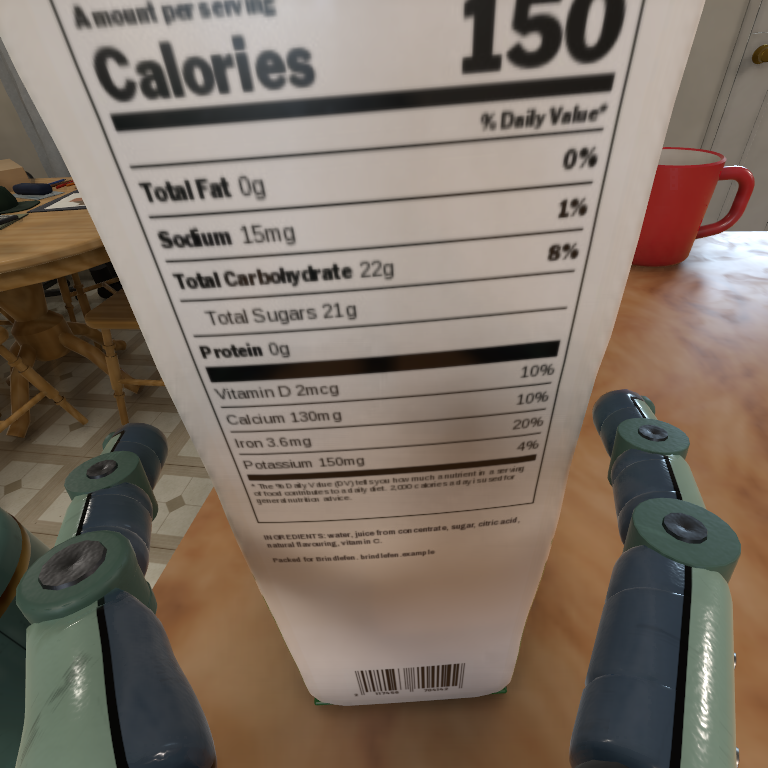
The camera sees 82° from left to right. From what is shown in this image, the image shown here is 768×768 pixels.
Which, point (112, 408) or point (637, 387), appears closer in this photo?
point (637, 387)

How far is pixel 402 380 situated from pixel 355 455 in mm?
17

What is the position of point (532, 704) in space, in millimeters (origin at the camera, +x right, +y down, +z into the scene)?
(49, 106, 145)

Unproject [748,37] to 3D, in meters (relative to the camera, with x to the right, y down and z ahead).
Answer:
(1.422, -1.352, 1.712)

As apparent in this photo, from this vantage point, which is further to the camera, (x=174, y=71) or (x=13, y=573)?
(x=13, y=573)

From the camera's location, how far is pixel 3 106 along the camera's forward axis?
2343 millimetres

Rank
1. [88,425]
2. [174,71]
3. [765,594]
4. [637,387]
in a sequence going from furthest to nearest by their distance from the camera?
[88,425], [637,387], [765,594], [174,71]

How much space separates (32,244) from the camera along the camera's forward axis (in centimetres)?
115.2

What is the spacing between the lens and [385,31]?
40mm

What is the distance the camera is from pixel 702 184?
0.355 meters

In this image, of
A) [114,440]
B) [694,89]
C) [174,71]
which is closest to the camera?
[174,71]

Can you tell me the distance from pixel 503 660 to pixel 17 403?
207.0 cm

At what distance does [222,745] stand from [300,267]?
0.164 meters

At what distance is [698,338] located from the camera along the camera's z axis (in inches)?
12.08

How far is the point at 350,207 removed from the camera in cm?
4.9

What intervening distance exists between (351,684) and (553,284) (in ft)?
0.442

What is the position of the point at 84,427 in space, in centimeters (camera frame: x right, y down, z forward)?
(-117.0, 17.0, 171.5)

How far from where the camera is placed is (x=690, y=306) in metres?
0.342

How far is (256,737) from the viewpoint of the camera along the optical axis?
143 mm

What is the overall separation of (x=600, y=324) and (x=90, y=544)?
0.075 metres

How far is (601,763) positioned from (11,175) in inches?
93.17

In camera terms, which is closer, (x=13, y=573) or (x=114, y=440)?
(x=114, y=440)

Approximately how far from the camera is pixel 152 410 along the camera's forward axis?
5.812 ft
